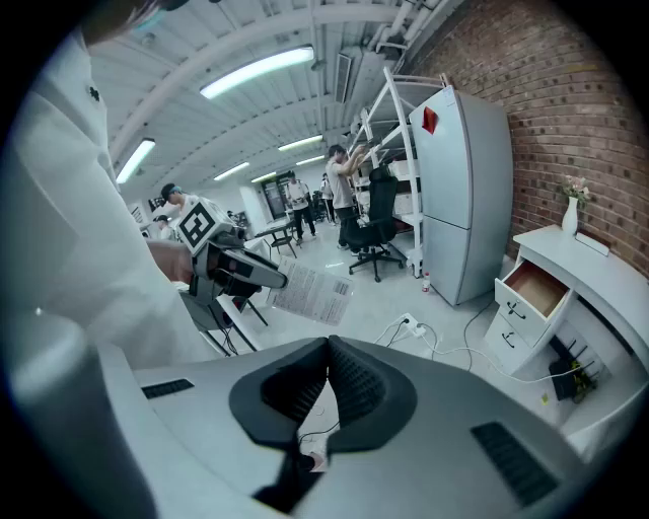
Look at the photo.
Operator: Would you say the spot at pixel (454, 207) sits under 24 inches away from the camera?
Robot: No
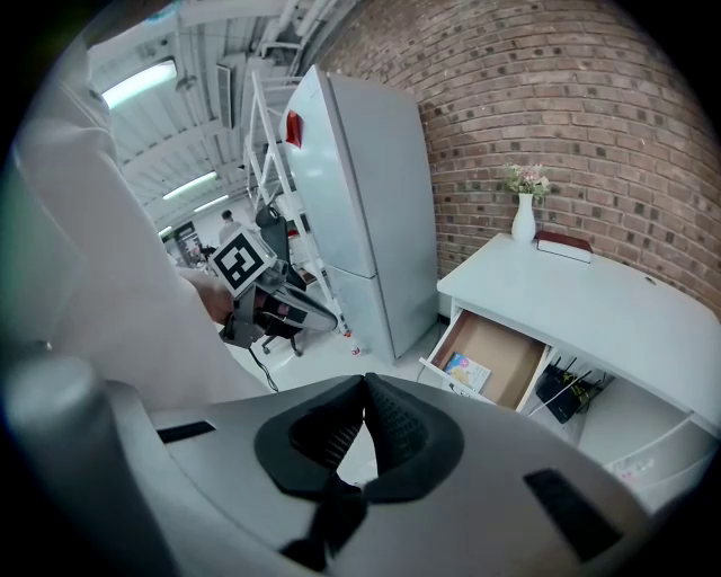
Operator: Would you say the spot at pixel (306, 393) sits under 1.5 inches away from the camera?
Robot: No
